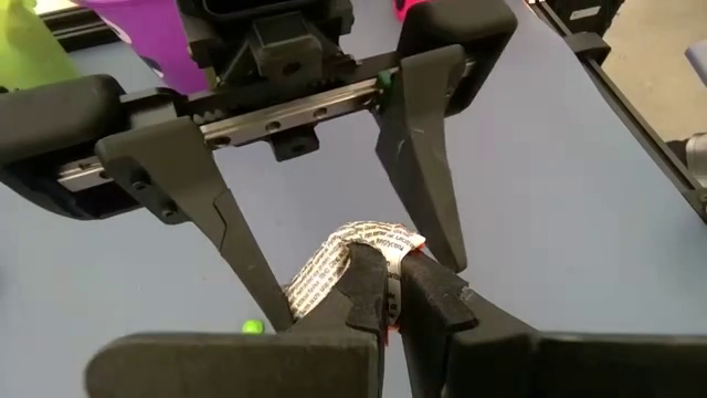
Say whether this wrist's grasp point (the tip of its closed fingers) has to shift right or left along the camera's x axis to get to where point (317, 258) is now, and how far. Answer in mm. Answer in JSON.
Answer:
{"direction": "left", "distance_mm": 22}

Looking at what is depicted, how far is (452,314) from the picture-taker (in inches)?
2.50

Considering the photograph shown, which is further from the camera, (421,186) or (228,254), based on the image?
(421,186)

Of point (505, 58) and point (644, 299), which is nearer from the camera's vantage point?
point (644, 299)

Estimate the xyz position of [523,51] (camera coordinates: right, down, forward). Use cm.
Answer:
(17.5, -15.8, 37.1)

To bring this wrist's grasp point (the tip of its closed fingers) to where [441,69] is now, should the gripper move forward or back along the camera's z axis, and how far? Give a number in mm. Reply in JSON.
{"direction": "forward", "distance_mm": 20}

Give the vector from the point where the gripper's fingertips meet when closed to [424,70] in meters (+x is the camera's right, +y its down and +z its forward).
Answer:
(0.014, -0.066, 0.018)

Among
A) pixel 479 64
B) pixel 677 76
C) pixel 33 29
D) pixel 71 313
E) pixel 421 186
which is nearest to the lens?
pixel 421 186

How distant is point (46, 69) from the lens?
36.0 cm

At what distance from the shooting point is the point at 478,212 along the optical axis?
28.5 centimetres

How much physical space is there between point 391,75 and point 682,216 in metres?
0.267

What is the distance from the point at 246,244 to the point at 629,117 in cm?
35.4

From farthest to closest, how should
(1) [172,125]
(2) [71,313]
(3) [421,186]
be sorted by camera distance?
1. (2) [71,313]
2. (3) [421,186]
3. (1) [172,125]

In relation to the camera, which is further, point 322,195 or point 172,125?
point 322,195

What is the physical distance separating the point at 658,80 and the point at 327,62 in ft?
5.795

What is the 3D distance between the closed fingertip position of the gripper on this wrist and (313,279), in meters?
0.024

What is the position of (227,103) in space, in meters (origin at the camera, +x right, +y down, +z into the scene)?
(-0.047, -0.036, 0.129)

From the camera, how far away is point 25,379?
0.847 feet

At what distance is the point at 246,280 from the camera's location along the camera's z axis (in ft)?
0.362

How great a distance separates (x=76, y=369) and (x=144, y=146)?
249 millimetres

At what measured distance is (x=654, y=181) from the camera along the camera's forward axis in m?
0.282

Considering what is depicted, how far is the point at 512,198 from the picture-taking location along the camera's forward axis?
0.947 ft

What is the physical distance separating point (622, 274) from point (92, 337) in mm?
391

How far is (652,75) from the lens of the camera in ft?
4.556

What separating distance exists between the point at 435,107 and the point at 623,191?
9.26 inches

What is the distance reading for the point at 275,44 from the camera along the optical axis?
0.393 ft

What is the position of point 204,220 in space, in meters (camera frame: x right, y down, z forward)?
(-0.048, 0.006, 0.113)
